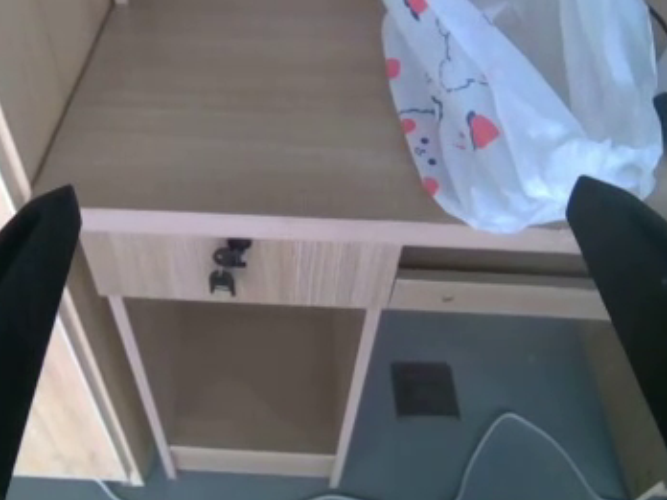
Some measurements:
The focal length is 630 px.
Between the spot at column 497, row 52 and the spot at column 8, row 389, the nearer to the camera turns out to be the spot at column 8, row 389.
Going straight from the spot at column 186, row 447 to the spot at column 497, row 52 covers 73.8 centimeters.
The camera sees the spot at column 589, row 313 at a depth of 64.9 centimeters.
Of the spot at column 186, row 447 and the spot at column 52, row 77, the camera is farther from the spot at column 186, row 447.
